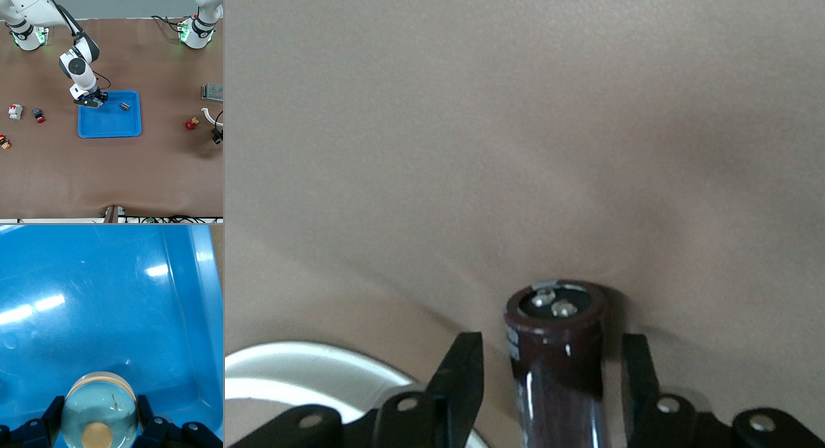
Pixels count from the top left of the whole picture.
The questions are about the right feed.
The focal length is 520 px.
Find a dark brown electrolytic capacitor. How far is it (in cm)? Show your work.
Pixel: (557, 379)
Opposite edges: (518, 390), (602, 389)
Size in pixels = sqrt((602 - 518)**2 + (390 - 389)**2) = 84 px
Real size ~ 2.4 cm
Distance from the camera = focal length * real size / size in pixels = 520 * 2.4 / 84 = 14.9 cm
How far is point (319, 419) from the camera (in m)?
0.11
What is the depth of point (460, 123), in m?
0.16
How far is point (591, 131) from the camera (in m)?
0.15
